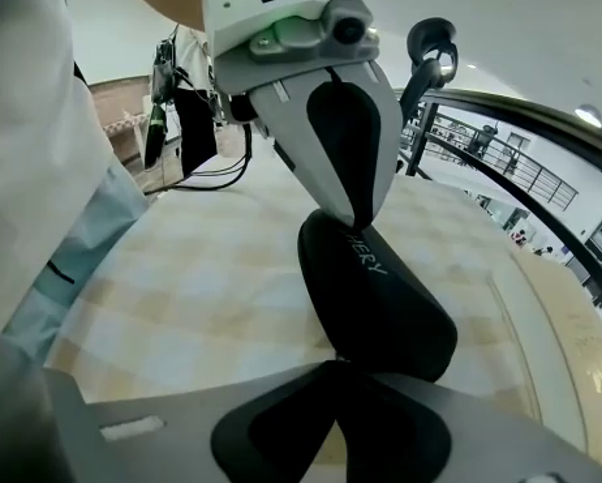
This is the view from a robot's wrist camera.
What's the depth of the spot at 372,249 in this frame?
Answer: About 11.4 centimeters
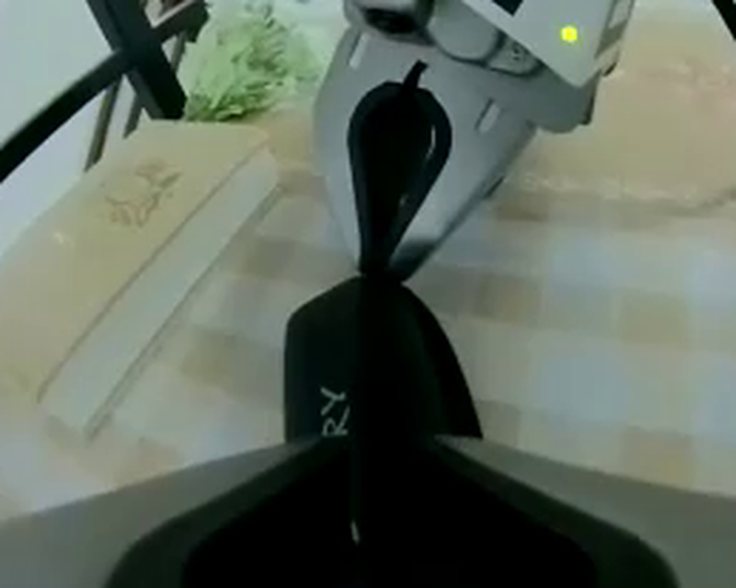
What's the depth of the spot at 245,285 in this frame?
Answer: About 25.3 centimeters
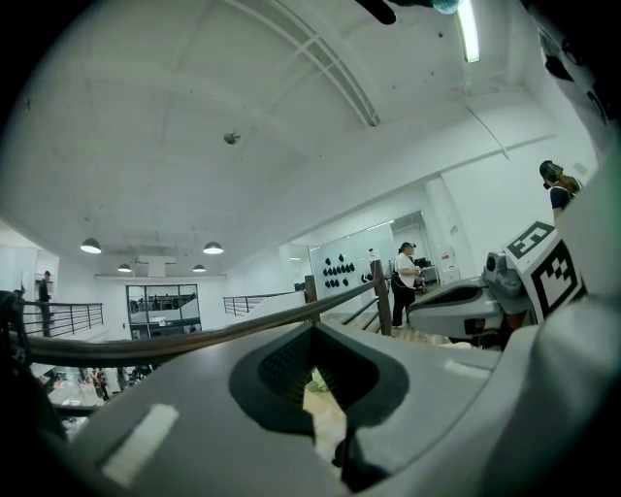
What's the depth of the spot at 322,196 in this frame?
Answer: About 251.5 centimeters
